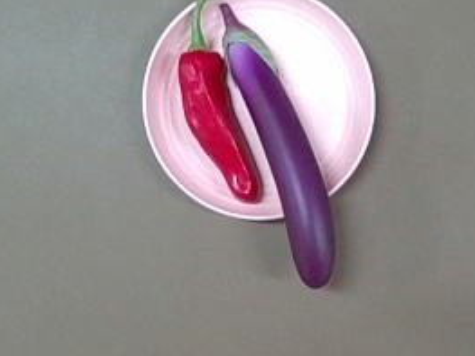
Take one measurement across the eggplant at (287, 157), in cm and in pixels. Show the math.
Real span ≈ 23.1 cm
Edge pixels: (241, 22), (328, 279)
Apparent span = √((328 − 241)² + (279 − 22)²) = 271 px
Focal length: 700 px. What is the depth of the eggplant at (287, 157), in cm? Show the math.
Depth = focal length × real span ÷ apparent span = 700 × 23.1 ÷ 271 = 59.7 cm
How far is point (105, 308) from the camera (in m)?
0.640
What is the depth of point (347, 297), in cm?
64.2
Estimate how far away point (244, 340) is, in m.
0.645
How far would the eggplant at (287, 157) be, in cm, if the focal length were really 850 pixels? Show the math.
Depth = focal length × real span ÷ apparent span = 850 × 23.1 ÷ 271 = 72.5 cm
